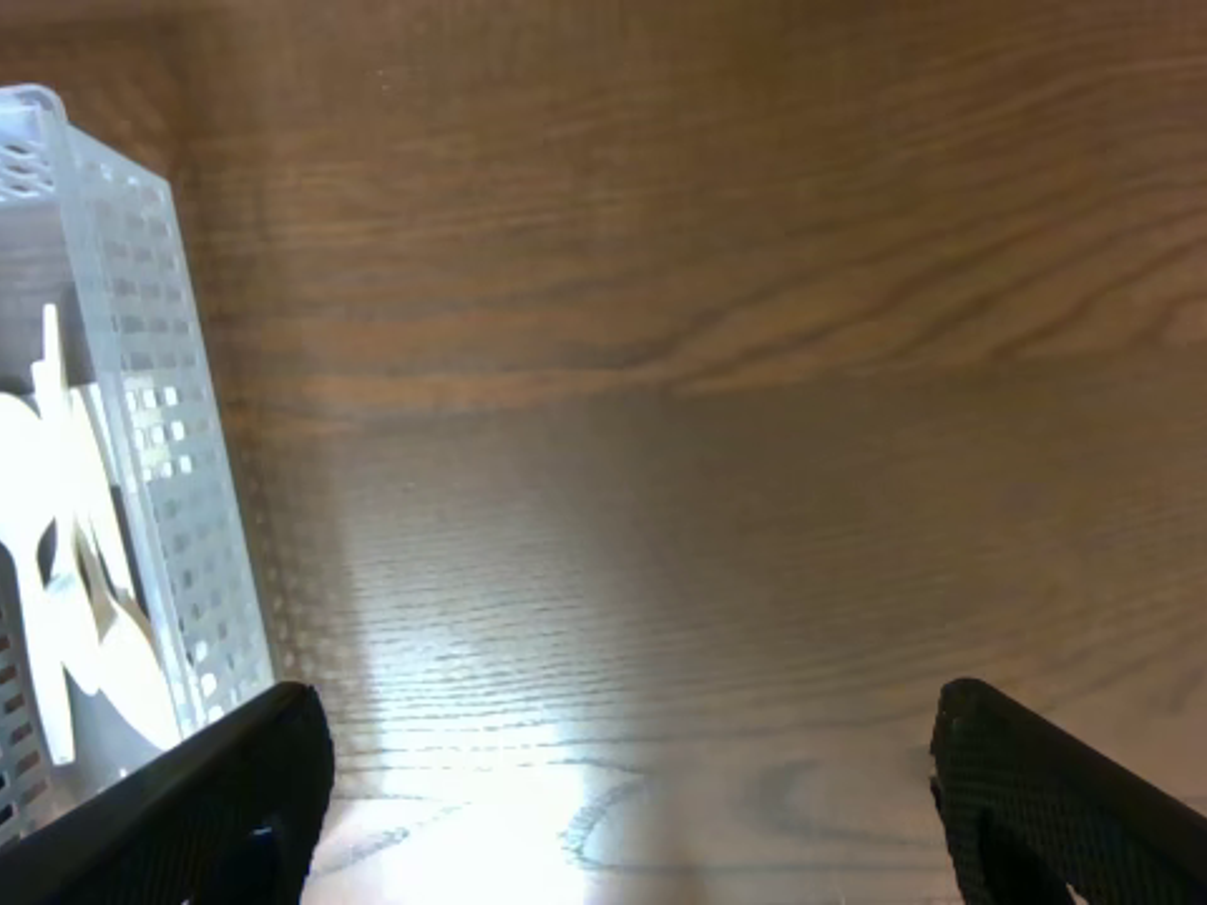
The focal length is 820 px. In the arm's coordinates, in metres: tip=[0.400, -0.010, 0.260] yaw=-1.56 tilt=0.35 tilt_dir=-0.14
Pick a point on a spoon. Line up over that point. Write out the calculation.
Spoon: pixel (1, 448)
Spot straight below the gripper: (587, 473)
Error right in the picture ≈ -0.248 m
Error up in the picture ≈ 0.013 m
Picture right, in the arm's axes = (cos(yaw), sin(yaw)) = (cos(-1.56), sin(-1.56)) = (0.011, -1.000)
Picture up, in the arm's axes = (-sin(yaw), cos(yaw)) = (1.000, 0.011)
Move = error right × picture right + error up × picture up = -0.248 × (0.011, -1.000) + 0.013 × (1.000, 0.011) = (0.010, 0.248) m
New position = tip + move = (0.400, -0.010) + (0.010, 0.248) = (0.410, 0.238) m
Distance to move = √(0.010² + 0.248²) = 0.248 m
Lined up before the move (within 0.02 m)? 0.248 ≥ 0.02, so no
